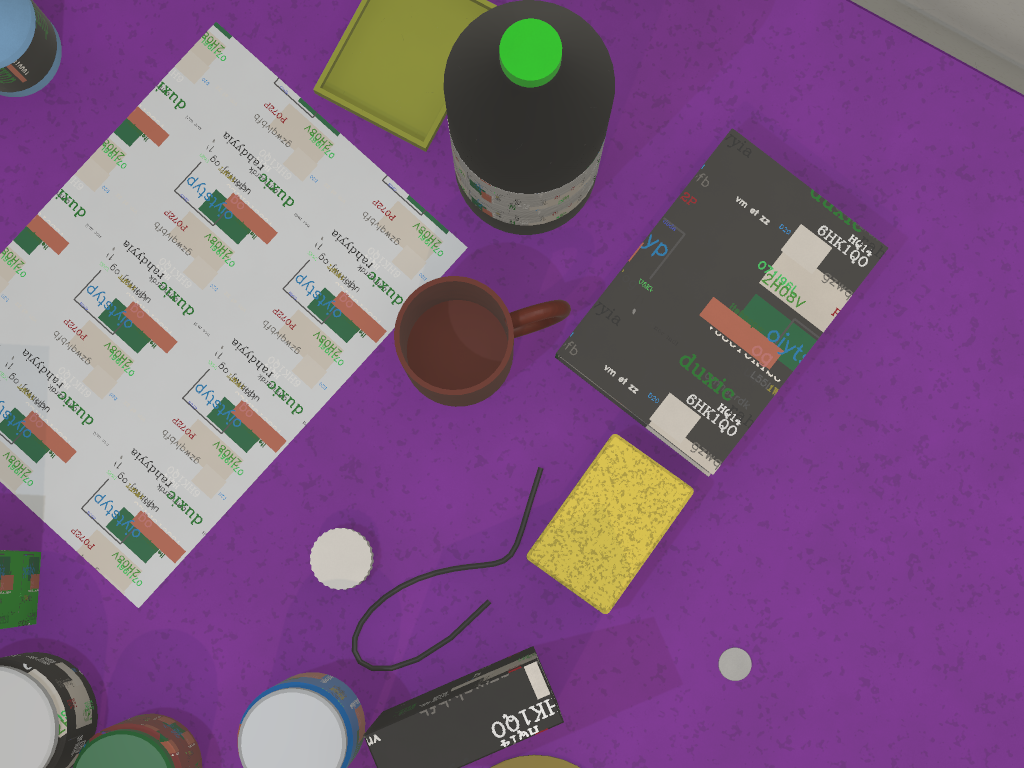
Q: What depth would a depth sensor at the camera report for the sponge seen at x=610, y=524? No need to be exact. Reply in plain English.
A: 132 centimetres, roughly.
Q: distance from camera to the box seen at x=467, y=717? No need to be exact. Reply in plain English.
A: Looks like 117 centimetres.
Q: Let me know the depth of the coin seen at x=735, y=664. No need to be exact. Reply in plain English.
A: It's roughly 135 centimetres from the lens.
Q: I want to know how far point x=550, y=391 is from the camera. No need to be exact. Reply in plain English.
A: It's 136 centimetres away.
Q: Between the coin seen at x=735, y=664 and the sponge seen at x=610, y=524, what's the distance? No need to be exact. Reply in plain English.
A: My estimate is 12 centimetres.
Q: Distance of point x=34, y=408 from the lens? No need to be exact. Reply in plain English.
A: The camera is 136 centimetres from point x=34, y=408.
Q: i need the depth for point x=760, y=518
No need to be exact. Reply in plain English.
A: Close to 136 centimetres.
